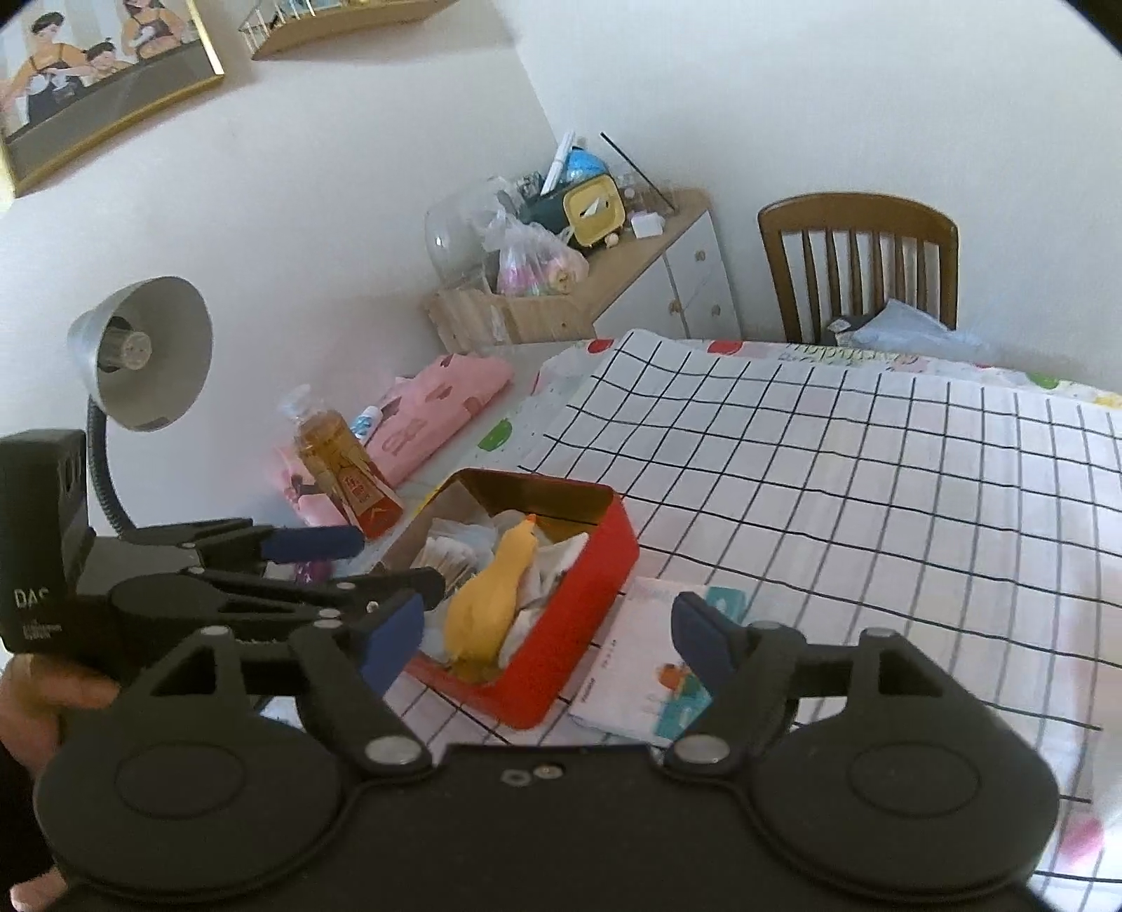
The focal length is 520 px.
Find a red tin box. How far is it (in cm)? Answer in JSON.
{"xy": [581, 624], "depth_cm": 35.9}
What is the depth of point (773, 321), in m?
1.19
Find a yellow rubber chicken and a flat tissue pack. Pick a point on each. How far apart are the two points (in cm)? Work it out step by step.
Yellow rubber chicken: at (491, 603), depth ≈ 33.5 cm
Flat tissue pack: at (652, 667), depth ≈ 31.0 cm
Gap across the image ≈ 10.9 cm
Depth gap = 33.5 − 31.0 = 2.5 cm
Total distance = √(gap across the image² + depth gap²) = √(10.9² + 2.5²) = 11.2 cm
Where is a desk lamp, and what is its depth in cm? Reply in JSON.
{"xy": [141, 350], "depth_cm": 36.0}
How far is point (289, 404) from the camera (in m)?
0.49
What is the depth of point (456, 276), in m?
0.84
